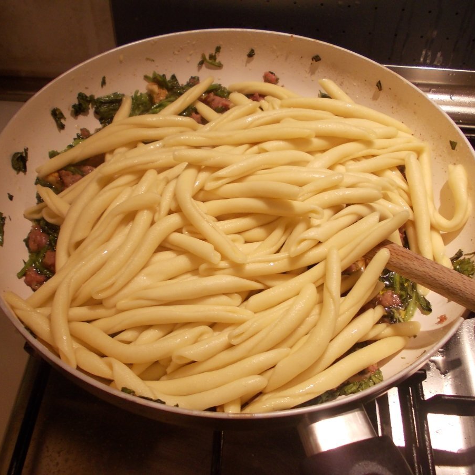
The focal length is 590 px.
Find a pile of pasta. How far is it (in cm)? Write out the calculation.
Position in the image: (236, 246)
Edges: (17, 316), (464, 177)
Apparent size = √((464 − 17)² + (316 − 177)²) = 468 px
Actual size ≈ 25.0 cm
Depth = focal length × actual size / apparent size = 590 × 25.0 / 468 = 31.5 cm
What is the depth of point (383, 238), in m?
0.310
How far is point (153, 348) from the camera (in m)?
0.289
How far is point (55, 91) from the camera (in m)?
0.385
